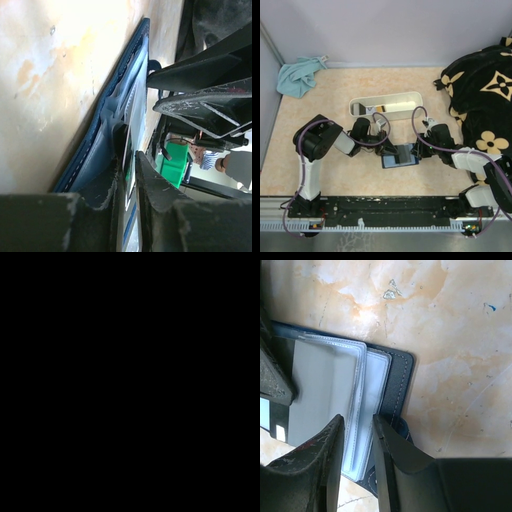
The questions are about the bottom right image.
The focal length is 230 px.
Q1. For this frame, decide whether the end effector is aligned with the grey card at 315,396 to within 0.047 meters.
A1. Yep

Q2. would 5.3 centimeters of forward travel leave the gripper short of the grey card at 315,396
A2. Nope

